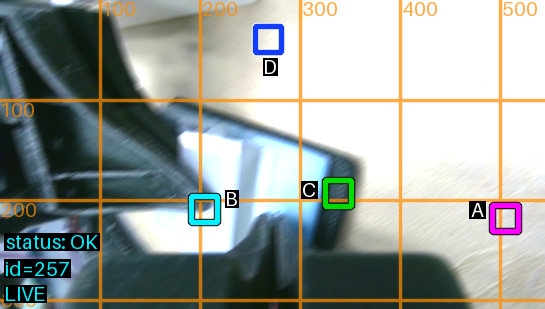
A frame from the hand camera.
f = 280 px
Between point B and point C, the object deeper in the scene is point B.
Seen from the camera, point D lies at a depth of 6.0 in.
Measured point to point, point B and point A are 5.7 in apart.
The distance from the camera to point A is 3.8 in.
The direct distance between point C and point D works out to 3.5 in.
